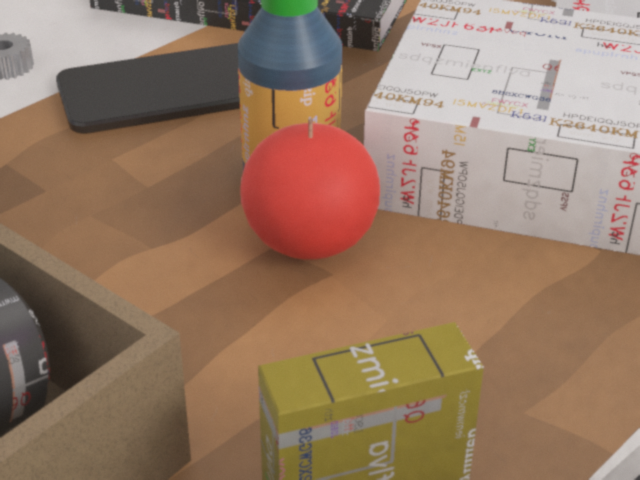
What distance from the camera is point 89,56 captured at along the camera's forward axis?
0.786 metres

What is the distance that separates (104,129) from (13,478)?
0.338 m

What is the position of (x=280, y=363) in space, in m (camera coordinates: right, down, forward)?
(-0.015, 0.046, 0.430)

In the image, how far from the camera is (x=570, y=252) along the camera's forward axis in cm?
61.6

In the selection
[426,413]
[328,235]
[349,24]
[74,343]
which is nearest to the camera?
[426,413]

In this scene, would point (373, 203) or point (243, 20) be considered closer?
point (373, 203)

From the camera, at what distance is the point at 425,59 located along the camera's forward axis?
0.652m

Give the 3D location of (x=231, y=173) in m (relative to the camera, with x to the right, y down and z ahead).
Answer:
(-0.052, -0.039, 0.674)

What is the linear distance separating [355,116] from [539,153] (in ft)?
0.537

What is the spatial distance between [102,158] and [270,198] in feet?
0.520

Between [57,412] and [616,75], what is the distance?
14.80 inches

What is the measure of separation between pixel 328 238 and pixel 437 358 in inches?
6.16

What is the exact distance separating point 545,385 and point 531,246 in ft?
0.349

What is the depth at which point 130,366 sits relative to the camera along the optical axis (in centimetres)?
43.7

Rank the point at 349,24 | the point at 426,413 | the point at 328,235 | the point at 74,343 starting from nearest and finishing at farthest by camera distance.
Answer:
the point at 426,413, the point at 74,343, the point at 328,235, the point at 349,24

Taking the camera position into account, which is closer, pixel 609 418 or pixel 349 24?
pixel 609 418

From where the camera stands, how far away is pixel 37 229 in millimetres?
630

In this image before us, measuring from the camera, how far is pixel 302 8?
0.594 meters

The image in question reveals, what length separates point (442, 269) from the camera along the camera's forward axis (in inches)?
23.79

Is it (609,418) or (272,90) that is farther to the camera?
(272,90)

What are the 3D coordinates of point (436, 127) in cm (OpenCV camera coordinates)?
(6.1, -5.9, 60.3)

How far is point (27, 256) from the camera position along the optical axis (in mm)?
491

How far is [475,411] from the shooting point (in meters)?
0.444
